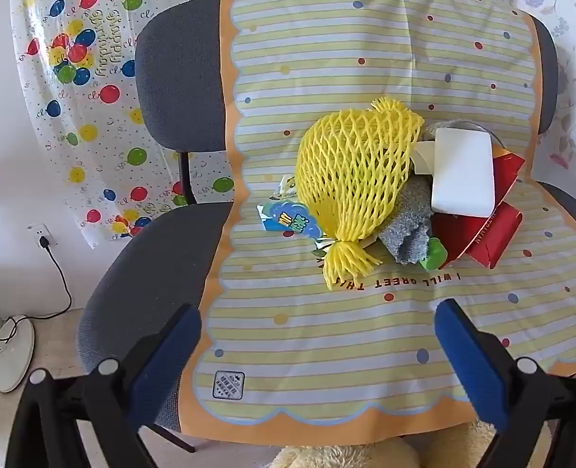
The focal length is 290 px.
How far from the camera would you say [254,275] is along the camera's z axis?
1.134 ft

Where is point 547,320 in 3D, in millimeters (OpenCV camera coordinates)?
(286, 102, 217)

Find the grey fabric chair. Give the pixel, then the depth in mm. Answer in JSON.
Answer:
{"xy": [139, 285], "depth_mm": 346}

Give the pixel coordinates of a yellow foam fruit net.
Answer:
(356, 186)

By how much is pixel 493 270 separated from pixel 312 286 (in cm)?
22.1

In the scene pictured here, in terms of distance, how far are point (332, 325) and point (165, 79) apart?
443 millimetres

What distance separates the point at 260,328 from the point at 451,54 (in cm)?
48.7

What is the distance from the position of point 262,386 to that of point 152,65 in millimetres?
492

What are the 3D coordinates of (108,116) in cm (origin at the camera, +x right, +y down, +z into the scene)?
(-41.1, -25.6, 52.7)

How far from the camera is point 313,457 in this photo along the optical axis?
0.752ft

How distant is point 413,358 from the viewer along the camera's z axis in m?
0.230

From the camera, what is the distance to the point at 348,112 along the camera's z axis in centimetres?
28.4

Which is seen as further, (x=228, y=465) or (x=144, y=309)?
(x=228, y=465)

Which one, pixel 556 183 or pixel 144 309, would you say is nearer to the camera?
pixel 144 309

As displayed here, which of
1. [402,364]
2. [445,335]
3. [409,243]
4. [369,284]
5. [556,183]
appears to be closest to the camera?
[445,335]

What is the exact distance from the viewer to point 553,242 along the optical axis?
0.982 ft

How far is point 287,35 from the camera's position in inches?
14.13

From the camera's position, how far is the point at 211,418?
0.221 metres

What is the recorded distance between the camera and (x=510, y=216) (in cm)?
26.6
